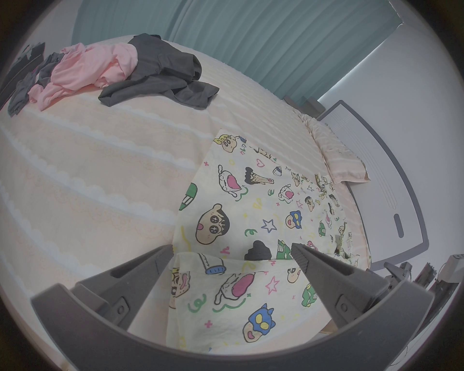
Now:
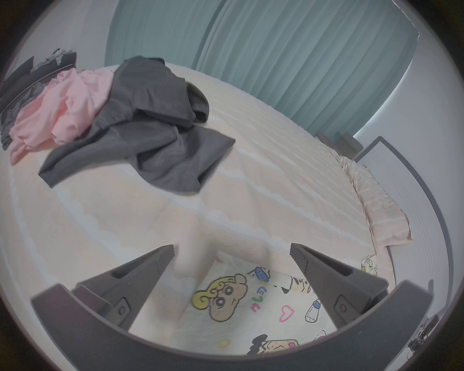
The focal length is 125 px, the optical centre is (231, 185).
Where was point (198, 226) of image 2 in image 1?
[209, 120]
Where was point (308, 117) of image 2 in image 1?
[275, 81]
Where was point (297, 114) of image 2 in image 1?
[265, 79]
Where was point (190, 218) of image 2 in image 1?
[204, 117]
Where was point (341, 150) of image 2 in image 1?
[305, 111]
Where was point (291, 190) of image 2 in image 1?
[255, 119]
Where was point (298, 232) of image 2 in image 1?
[260, 136]
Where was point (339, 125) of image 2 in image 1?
[304, 90]
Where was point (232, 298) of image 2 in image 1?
[231, 145]
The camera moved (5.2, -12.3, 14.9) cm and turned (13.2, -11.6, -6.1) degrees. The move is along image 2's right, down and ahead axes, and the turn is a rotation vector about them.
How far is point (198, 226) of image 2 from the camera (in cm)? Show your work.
Same point in image 1: (209, 120)
Lens distortion: too large to triangulate
Depth by eye: about 12.5 cm
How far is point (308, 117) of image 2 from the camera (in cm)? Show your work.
Same point in image 1: (275, 81)
Lens distortion: too large to triangulate
Depth by eye: about 101.2 cm
